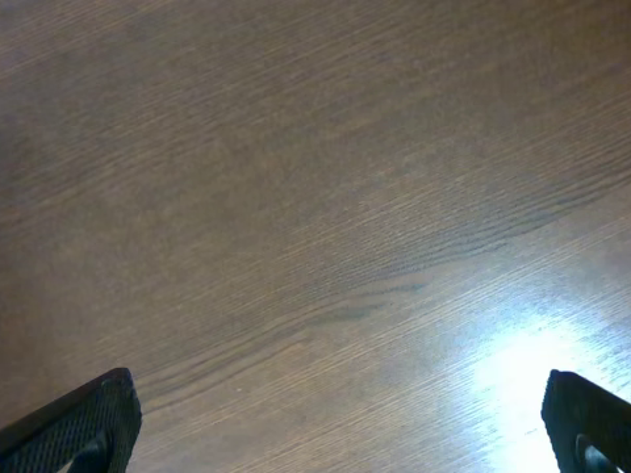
Operator: How far away does pixel (x=125, y=103) sit from the point where this was shot?
Robot: 32.9 centimeters
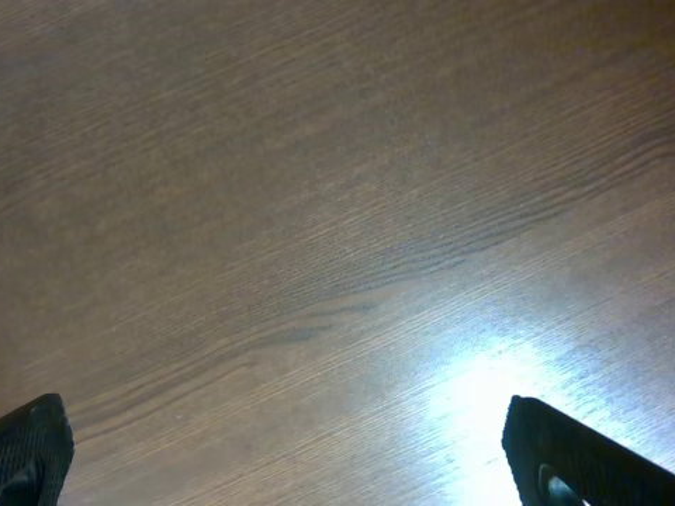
Operator: How far away does pixel (x=670, y=107) sit from the point where this was shot?
Robot: 38.7 centimeters
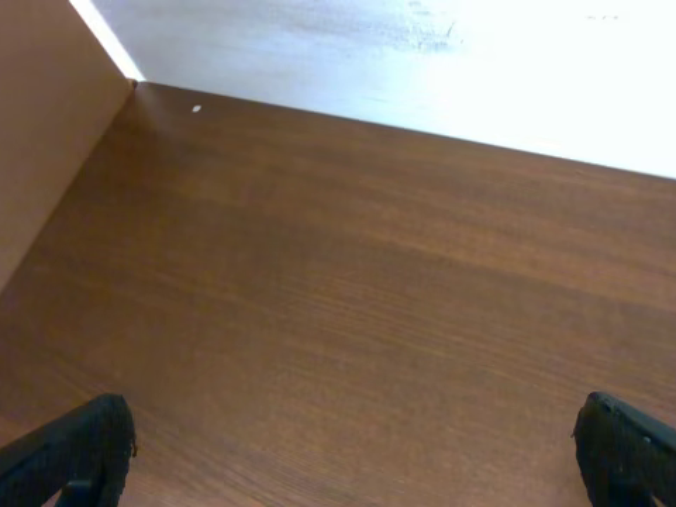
Operator: How far away does pixel (x=358, y=40) sit from the point where this was shot?
Robot: 45.0 centimeters
